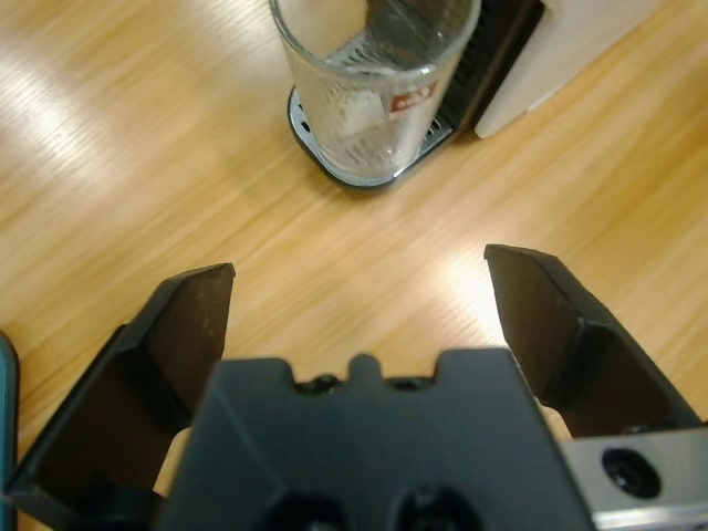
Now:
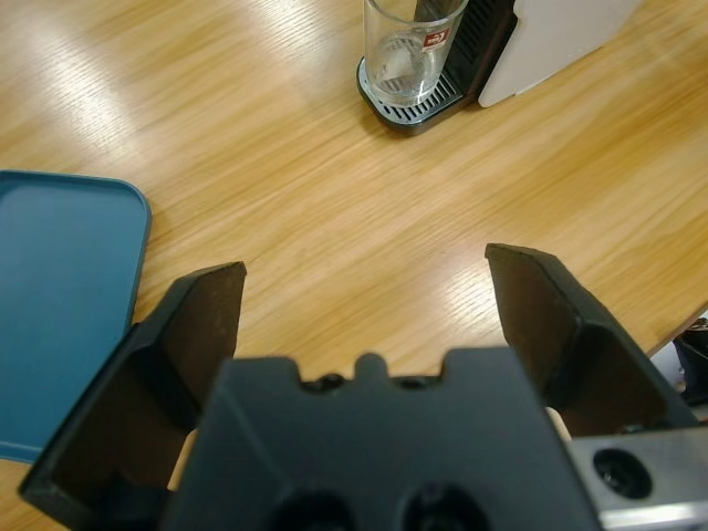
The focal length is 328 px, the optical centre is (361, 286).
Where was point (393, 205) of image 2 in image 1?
[365, 301]
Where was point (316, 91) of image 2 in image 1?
[235, 140]
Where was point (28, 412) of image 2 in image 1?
out of view
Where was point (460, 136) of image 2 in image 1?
[453, 184]
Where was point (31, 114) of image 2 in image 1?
out of view
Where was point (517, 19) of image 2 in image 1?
[542, 10]
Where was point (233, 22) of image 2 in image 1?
[106, 52]
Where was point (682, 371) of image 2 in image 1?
out of view
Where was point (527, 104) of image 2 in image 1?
[544, 123]
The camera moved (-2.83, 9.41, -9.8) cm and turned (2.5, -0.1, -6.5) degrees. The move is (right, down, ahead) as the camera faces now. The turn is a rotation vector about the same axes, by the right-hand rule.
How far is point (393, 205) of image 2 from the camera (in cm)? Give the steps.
Same point in image 1: (365, 301)
Lens distortion: small
Corrected for the turn = (365, 301) rotated by (-2.5, 0.1, 6.5) degrees = (363, 316)
Shift in y = 316 - 205 = 111 px
Pixels from centre = 316 - 286 = 30 px
Depth = (focal length × move down - pixels from centre × move ahead) / shift = (328 × 9.41 - 30 × (-9.8)) / 111 = (3086.48 - (-294)) / 111 = 3380.48 / 111 = 30.5 cm
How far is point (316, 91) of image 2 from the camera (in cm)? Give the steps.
Same point in image 1: (235, 140)
Lens distortion: small
Corrected for the turn = (235, 140) rotated by (-2.5, 0.1, 6.5) degrees = (254, 144)
Shift in x = 254 - 316 = -62 px
Pixels from centre = 254 - 361 = -107 px
Depth = (focal length × move right - pixels from centre × move ahead) / shift = (328 × (-2.83) - (-107) × (-9.8)) / (-62) = (-928.24 - 1048.6) / (-62) = -1976.84 / (-62) = 31.9 cm
